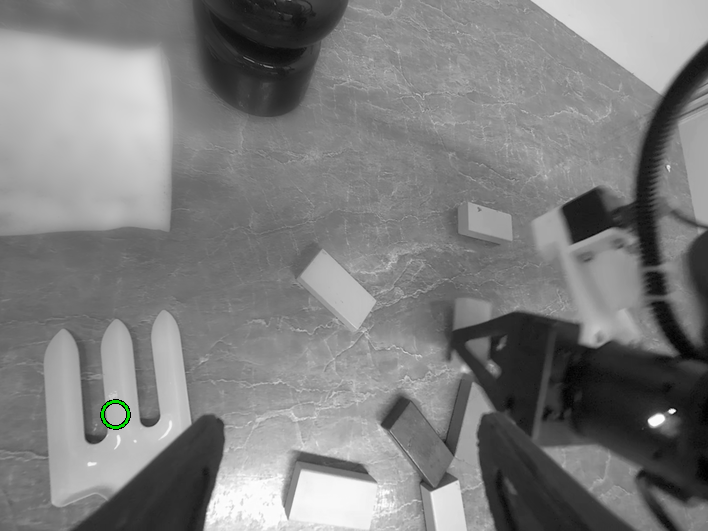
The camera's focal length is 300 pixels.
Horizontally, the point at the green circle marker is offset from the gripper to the left.
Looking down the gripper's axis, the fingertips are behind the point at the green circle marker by 57 mm.
